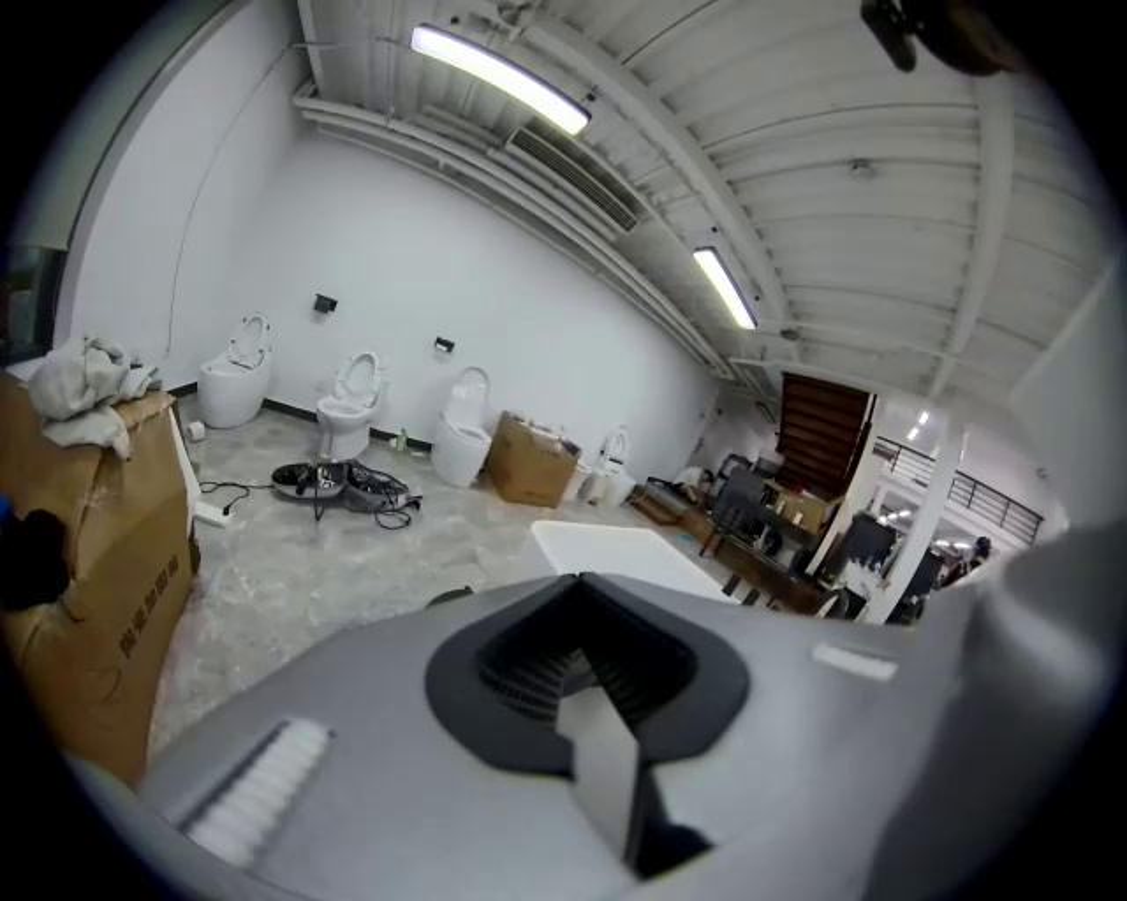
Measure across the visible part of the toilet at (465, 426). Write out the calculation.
True span: about 42.1 cm
Edge pixels: (439, 419), (486, 433)
Span in the image = sqrt((486 - 439)^2 + (433 - 419)^2) = 49 px
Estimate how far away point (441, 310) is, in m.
2.095
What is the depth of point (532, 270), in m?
2.341
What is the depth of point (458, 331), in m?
2.238
